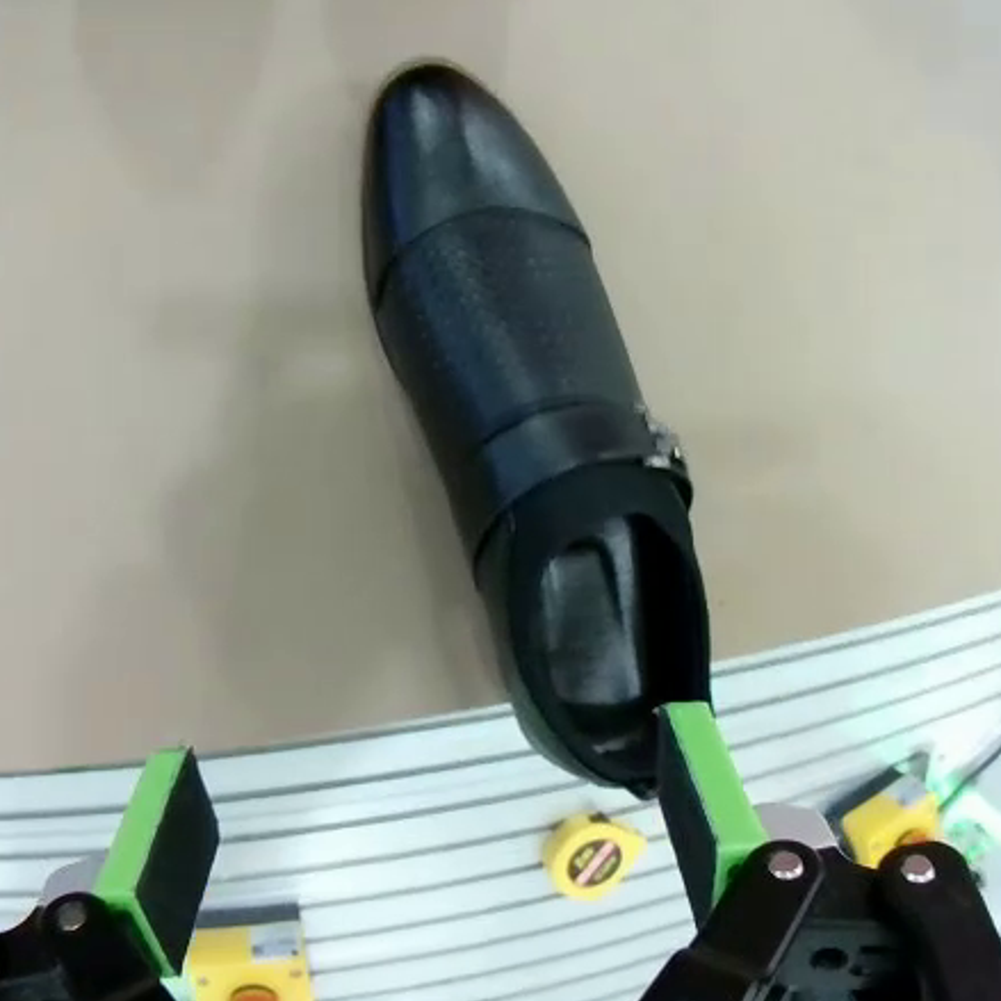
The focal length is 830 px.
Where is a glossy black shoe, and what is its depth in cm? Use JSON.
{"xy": [568, 493], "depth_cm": 24.0}
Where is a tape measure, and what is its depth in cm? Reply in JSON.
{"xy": [589, 851], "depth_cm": 51.4}
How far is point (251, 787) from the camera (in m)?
0.481
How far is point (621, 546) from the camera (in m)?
0.256
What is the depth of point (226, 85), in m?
0.281
